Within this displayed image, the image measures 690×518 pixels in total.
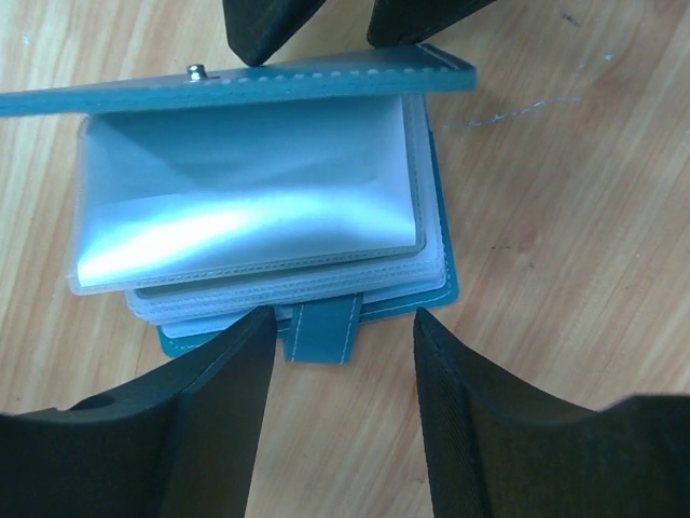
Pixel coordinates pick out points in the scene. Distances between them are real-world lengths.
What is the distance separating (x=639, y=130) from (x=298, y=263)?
0.395 ft

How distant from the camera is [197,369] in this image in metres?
0.093

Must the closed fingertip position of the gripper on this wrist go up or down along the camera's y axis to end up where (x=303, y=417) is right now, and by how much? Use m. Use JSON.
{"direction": "down", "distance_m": 0.039}

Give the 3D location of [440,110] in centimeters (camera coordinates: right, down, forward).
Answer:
(3.1, -4.8, 14.9)

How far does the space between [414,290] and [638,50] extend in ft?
0.347

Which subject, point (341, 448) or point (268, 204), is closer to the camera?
point (268, 204)

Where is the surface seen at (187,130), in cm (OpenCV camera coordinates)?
(-4.3, -3.5, 12.6)

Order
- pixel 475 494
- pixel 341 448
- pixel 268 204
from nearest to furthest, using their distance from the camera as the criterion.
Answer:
pixel 475 494 → pixel 268 204 → pixel 341 448

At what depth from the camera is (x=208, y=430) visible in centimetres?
8.3

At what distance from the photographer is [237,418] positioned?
0.333 feet

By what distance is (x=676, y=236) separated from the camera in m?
0.155

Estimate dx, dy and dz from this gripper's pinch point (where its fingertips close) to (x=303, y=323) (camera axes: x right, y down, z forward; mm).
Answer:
(-12, 2, 2)

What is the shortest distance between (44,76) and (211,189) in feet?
0.259

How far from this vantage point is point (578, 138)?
150 mm

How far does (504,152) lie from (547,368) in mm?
78

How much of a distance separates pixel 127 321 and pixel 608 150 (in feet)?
0.571

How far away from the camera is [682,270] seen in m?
0.157

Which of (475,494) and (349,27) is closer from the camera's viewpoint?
(475,494)

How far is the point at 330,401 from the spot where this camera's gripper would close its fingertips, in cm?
3.8

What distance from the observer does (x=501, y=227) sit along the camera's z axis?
156 mm

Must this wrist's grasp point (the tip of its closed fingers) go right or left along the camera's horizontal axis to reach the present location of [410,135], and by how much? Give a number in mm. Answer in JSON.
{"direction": "right", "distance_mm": 20}

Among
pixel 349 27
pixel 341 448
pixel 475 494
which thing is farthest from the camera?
pixel 341 448

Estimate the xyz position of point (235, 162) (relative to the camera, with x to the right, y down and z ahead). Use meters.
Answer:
(-0.029, -0.026, 0.123)

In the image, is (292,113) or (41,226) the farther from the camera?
(41,226)

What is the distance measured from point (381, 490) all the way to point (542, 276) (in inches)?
3.92

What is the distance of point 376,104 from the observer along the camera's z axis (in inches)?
4.99

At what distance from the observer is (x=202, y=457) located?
0.080 metres
